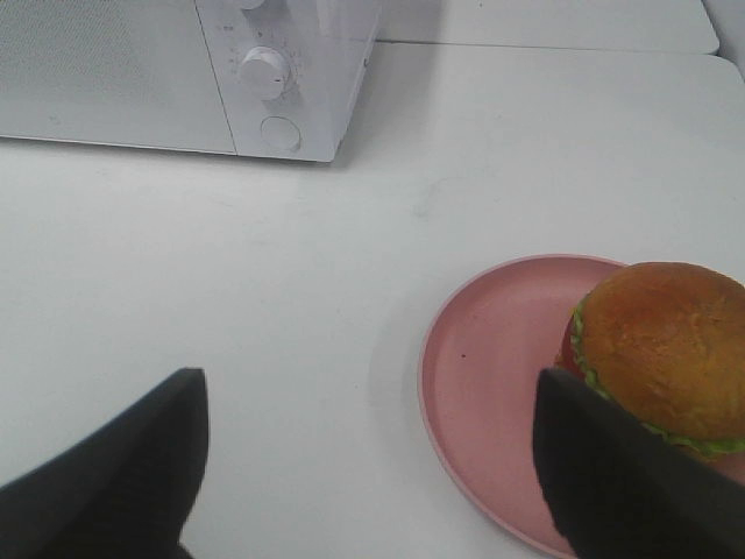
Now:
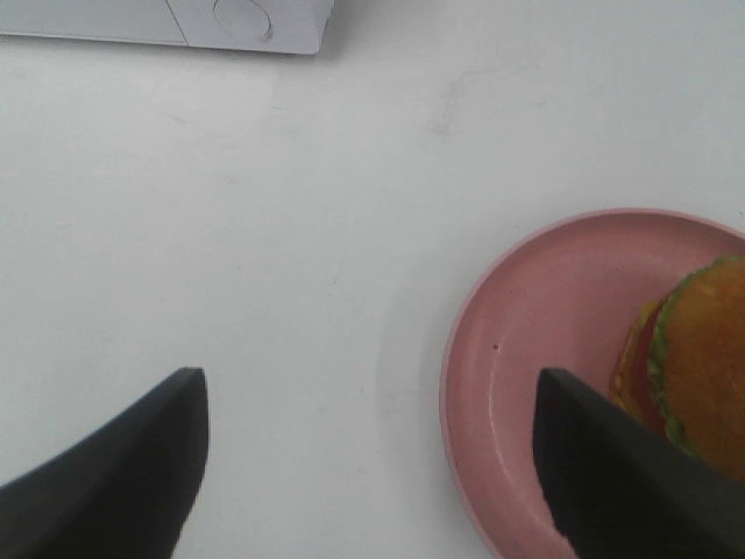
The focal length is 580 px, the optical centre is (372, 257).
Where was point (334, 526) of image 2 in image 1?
[330, 488]
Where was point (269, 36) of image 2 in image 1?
[298, 147]
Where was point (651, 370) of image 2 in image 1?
[573, 341]
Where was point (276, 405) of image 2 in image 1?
[287, 398]
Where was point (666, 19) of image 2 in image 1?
[586, 147]
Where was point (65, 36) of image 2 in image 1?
[147, 148]
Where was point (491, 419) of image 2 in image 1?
[459, 406]
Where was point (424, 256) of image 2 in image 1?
[408, 294]
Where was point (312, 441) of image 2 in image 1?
[315, 424]
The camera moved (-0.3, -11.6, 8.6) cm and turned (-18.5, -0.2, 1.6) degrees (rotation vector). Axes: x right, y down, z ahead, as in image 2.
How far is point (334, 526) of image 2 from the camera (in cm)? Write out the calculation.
In image 1: (330, 488)
Lens distortion: small
Corrected for the turn = (330, 488) rotated by (18.5, 0.2, -1.6) degrees = (338, 291)
Disparity in y = 291 − 526 = -235 px
Pixels from centre = 291 − 257 = 34 px
Depth = (focal length × move down − pixels from centre × move ahead) / disparity = (580 × (-11.6) − 34 × 8.6) / (-235) = (-6728 − 292.4) / (-235) = -7020.4 / (-235) = 29.9 cm
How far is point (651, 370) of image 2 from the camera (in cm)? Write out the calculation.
In image 1: (573, 341)
Lens distortion: small
Corrected for the turn = (573, 341) rotated by (18.5, 0.2, -1.6) degrees = (576, 146)
Disparity in y = 146 − 370 = -224 px
Pixels from centre = 146 − 257 = -111 px
Depth = (focal length × move down − pixels from centre × move ahead) / disparity = (580 × (-11.6) − (-111) × 8.6) / (-224) = (-6728 − (-954.6)) / (-224) = -5773.4 / (-224) = 25.8 cm
